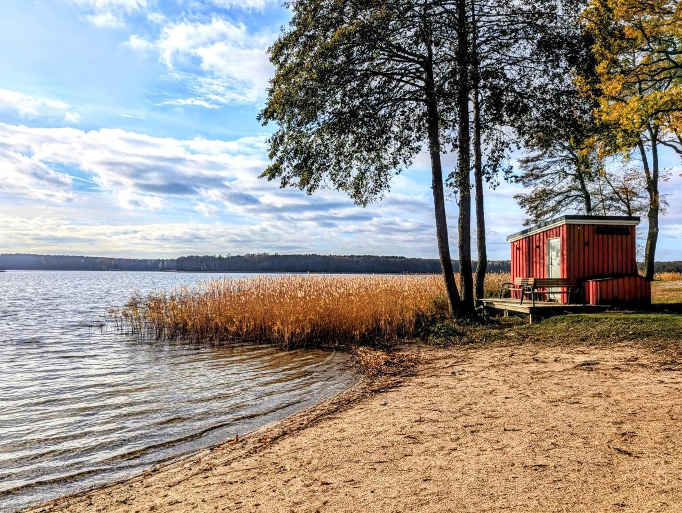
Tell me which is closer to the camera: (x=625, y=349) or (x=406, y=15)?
(x=625, y=349)

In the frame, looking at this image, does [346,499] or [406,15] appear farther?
[406,15]

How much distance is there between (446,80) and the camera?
48.8ft

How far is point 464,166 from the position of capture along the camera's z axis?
15.2 m

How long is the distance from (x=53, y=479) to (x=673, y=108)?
20.7m

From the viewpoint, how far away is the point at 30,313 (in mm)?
26253

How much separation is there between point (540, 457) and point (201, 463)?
11.6 ft

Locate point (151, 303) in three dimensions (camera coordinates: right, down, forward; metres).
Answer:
(-7.21, 1.77, 18.94)

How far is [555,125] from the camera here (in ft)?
50.3

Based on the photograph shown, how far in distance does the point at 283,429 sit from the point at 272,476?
167 centimetres

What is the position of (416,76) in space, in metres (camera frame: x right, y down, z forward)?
(2.36, -5.64, 15.59)

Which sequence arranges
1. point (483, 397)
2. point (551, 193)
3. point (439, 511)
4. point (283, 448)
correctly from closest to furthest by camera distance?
point (439, 511) < point (283, 448) < point (483, 397) < point (551, 193)

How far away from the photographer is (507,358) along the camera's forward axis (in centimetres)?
1036

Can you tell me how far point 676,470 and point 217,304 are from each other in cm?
1462

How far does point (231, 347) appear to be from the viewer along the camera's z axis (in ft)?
48.3

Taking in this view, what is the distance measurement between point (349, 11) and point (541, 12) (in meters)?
5.63

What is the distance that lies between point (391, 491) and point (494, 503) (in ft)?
2.79

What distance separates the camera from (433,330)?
14.9 meters

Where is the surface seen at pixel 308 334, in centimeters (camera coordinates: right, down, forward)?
(-95, 226, 1467)

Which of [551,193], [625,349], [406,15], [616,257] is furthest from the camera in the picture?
[551,193]

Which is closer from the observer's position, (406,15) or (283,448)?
(283,448)

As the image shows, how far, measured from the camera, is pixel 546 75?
14838mm

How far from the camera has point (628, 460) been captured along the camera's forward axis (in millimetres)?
4774
